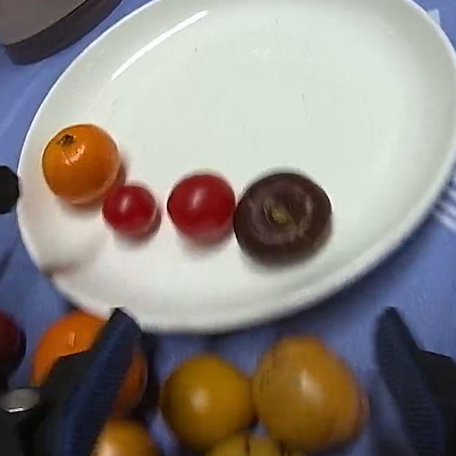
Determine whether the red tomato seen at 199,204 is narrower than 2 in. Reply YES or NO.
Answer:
YES
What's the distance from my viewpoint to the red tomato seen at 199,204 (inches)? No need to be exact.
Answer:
7 in
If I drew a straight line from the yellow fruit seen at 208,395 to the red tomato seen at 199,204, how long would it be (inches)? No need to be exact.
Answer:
3 in
